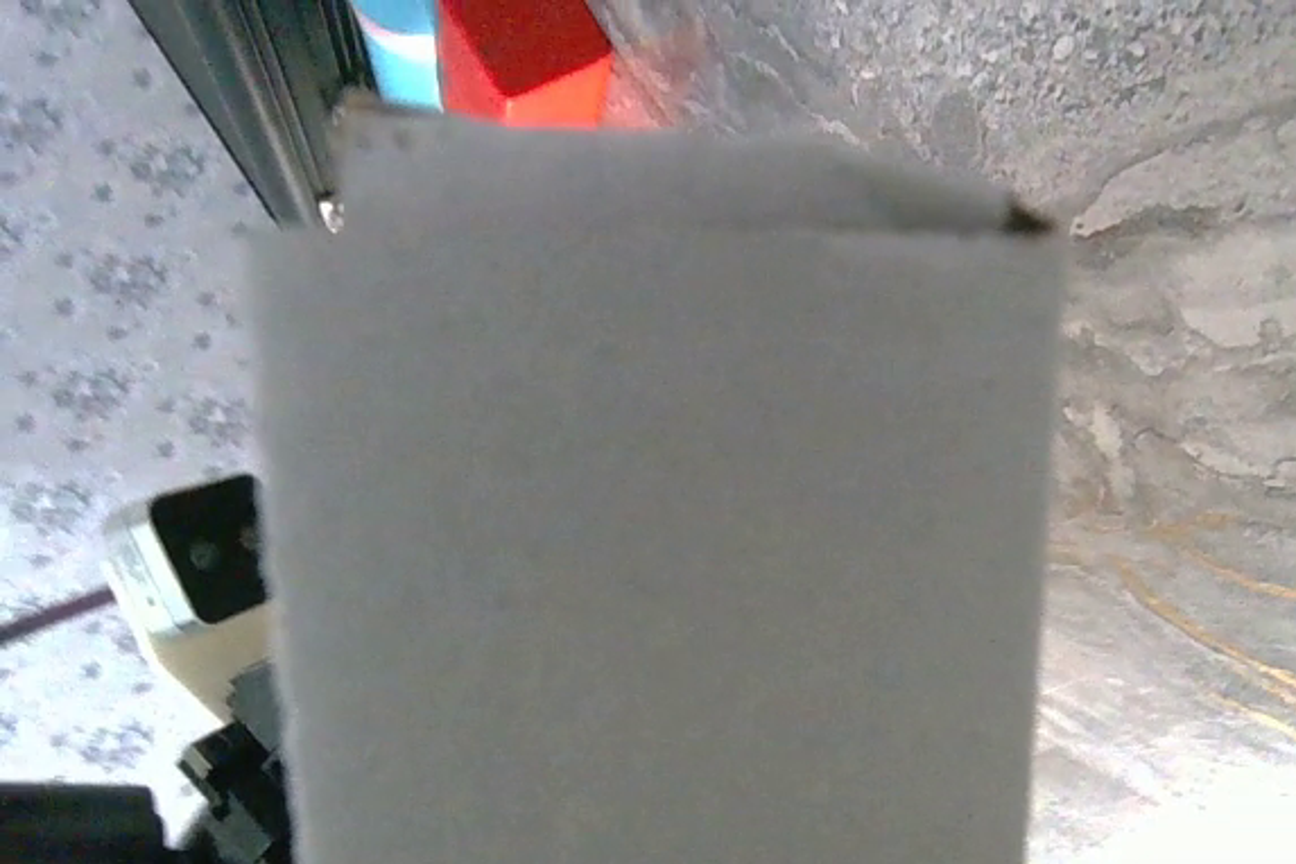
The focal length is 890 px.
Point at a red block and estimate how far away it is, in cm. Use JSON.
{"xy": [525, 62], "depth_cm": 19.7}
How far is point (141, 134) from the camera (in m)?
0.64
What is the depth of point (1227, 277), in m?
0.11
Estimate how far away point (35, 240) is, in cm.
61.7
